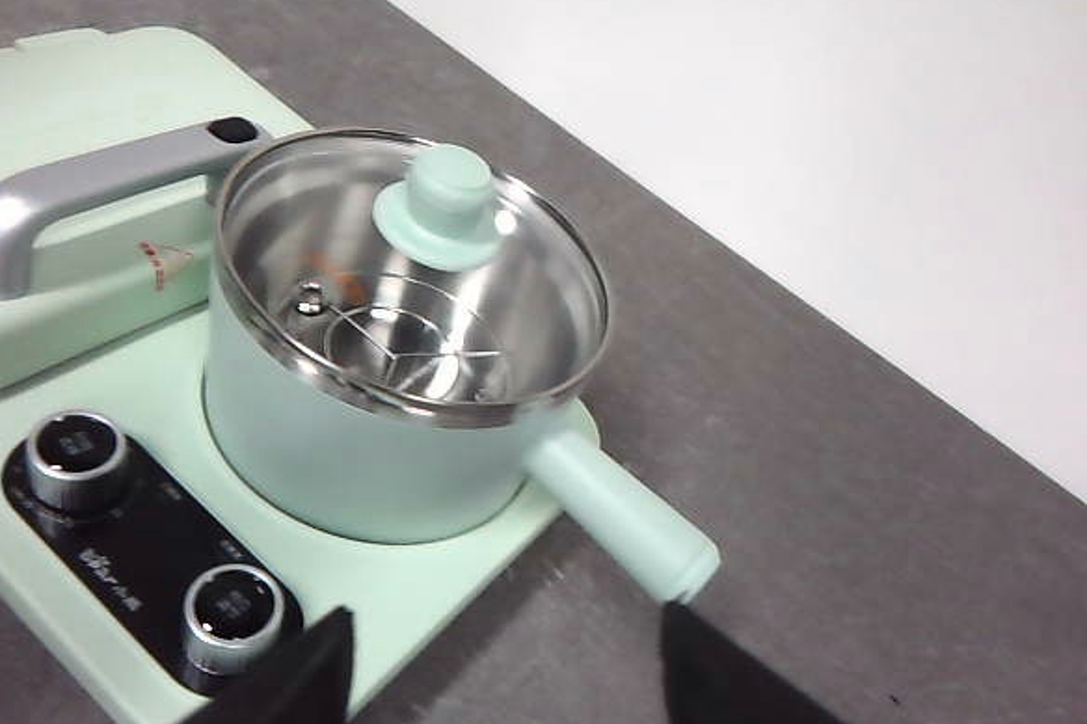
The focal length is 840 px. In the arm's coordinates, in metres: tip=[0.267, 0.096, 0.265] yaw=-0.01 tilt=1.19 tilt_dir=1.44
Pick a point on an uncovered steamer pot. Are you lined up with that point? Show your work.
Uncovered steamer pot: pixel (410, 308)
Spot straight below the gripper: below the picture
Gap right in the picture ≈ -0.008 m
Gap up in the picture ≈ 0.244 m
Picture right, in the arm's axes = (cos(yaw), sin(yaw)) = (cos(-0.01), sin(-0.01)) = (1.000, -0.010)
Picture up, in the arm's axes = (-sin(yaw), cos(yaw)) = (0.010, 1.000)
Move = gap right * picture right + gap up * picture up = -0.008 * (1.000, -0.010) + 0.244 * (0.010, 1.000) = (-0.006, 0.244) m
Target = tip + move = (0.267, 0.096) + (-0.006, 0.244) = (0.261, 0.340) m
Length of the move = sqrt((-0.006)^2 + 0.244^2) = 0.244 m
Lined up (within 0.02 m)? 0.244 >= 0.02, so no
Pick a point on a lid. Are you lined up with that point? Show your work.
Lid: pixel (393, 227)
Spot straight below the gripper: below the picture
Gap right in the picture ≈ -0.025 m
Gap up in the picture ≈ 0.214 m
Picture right, in the arm's axes = (cos(yaw), sin(yaw)) = (cos(-0.01), sin(-0.01)) = (1.000, -0.010)
Picture up, in the arm's axes = (-sin(yaw), cos(yaw)) = (0.010, 1.000)
Move = gap right * picture right + gap up * picture up = -0.025 * (1.000, -0.010) + 0.214 * (0.010, 1.000) = (-0.023, 0.214) m
Target = tip + move = (0.267, 0.096) + (-0.023, 0.214) = (0.244, 0.310) m
Length of the move = sqrt((-0.023)^2 + 0.214^2) = 0.215 m
Lined up (within 0.02 m)? 0.215 >= 0.02, so no
